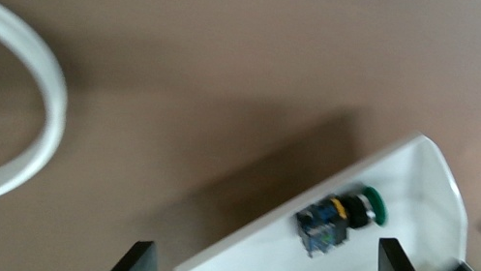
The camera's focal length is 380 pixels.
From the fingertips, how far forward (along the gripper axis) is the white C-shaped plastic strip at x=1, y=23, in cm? 7.1 centimetres
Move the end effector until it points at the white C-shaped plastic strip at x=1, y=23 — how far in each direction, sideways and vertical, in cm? left 16.8 centimetres, then up 10.6 centimetres
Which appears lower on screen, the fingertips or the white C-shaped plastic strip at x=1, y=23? the fingertips
